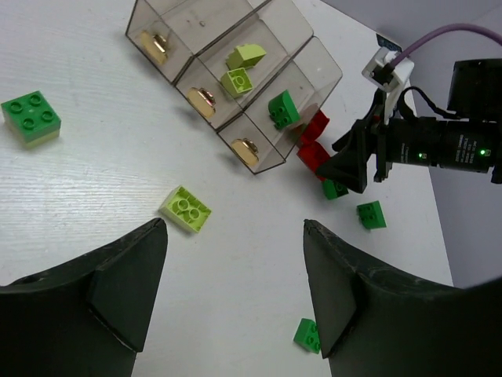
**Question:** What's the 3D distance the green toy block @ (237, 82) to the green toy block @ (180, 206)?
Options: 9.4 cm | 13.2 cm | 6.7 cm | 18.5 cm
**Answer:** 18.5 cm

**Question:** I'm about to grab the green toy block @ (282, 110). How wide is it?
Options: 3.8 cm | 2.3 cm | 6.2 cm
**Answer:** 3.8 cm

